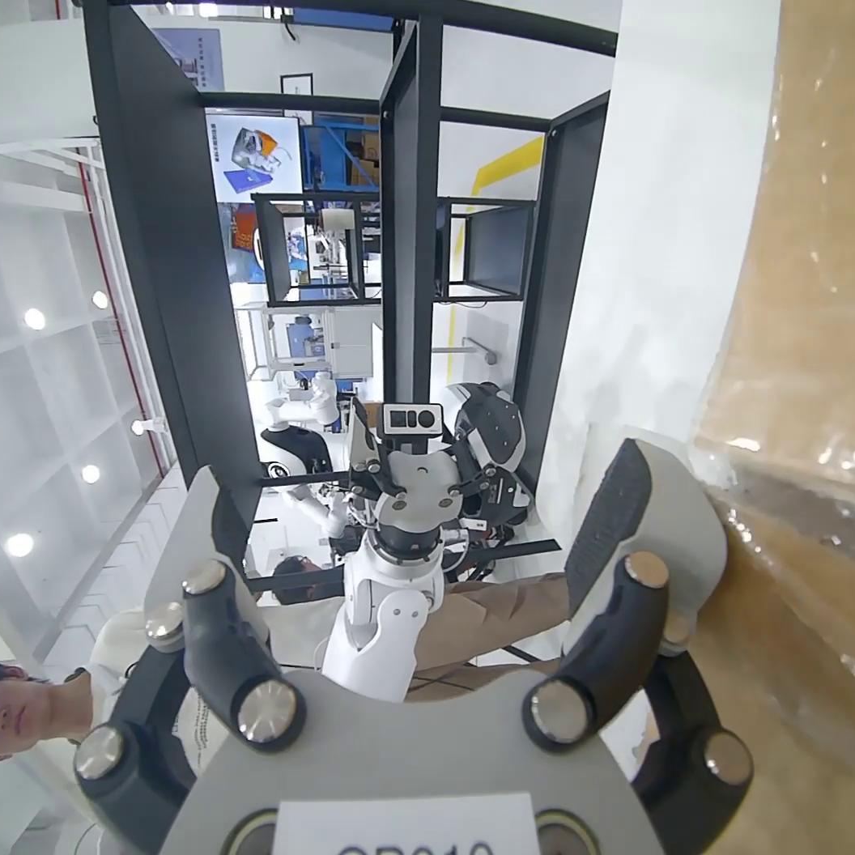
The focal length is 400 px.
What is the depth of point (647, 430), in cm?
32.9
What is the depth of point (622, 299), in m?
0.344
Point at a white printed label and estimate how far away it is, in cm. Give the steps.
Position in the image: (463, 823)
Opposite edges: (277, 824), (535, 824)
Apparent span = 535 - 277 = 258 px
Physical span ~ 3.0 cm
Distance from the camera = focal length * physical span / apparent span = 400 * 3.0 / 258 = 4.7 cm
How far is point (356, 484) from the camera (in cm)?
29.7
